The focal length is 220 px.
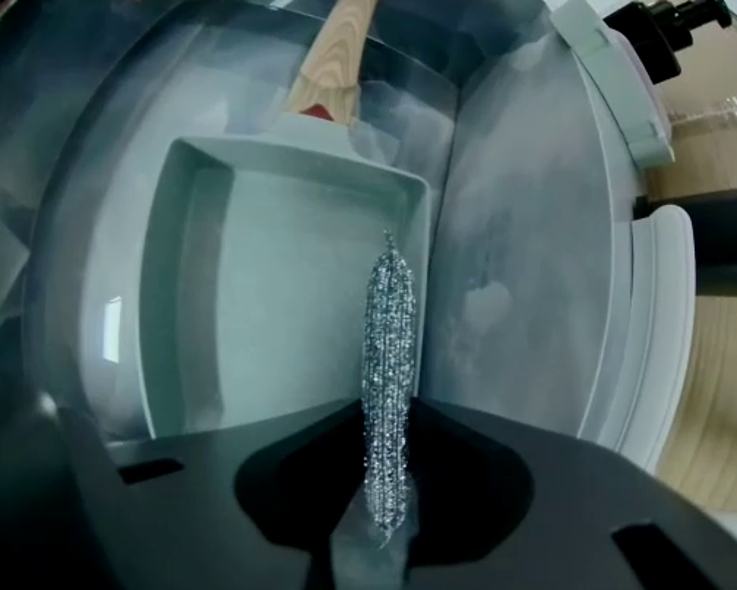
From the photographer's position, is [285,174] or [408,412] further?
[285,174]

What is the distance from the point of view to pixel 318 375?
0.15m

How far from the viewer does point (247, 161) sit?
12.0 cm

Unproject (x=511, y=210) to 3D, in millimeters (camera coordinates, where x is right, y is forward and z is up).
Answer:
(75, 99, 46)

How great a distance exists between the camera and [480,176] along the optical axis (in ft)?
0.42

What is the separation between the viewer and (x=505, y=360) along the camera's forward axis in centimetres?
8.6

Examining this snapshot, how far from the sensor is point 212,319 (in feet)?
0.42

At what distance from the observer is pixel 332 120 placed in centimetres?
11.2

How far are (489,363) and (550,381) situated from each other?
33 mm

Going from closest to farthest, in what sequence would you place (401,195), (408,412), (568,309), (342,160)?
(568,309) < (408,412) < (342,160) < (401,195)

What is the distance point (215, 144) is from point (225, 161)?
1.7cm

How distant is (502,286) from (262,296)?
5.52 inches

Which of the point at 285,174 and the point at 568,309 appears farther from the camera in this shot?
the point at 285,174

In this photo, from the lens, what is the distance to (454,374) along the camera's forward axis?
0.385 feet

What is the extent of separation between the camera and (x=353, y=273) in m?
0.16

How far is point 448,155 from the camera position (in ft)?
0.59

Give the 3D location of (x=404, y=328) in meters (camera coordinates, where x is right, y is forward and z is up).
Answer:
(0.016, 0.099, -0.016)

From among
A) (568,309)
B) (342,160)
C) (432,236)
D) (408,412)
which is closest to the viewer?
(568,309)

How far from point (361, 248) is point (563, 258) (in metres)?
0.12

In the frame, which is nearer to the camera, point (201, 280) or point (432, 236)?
point (201, 280)

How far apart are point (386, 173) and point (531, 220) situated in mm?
90

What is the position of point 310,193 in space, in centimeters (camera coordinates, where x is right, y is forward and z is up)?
(-4.1, 14.3, 6.9)

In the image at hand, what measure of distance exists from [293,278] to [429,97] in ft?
0.73
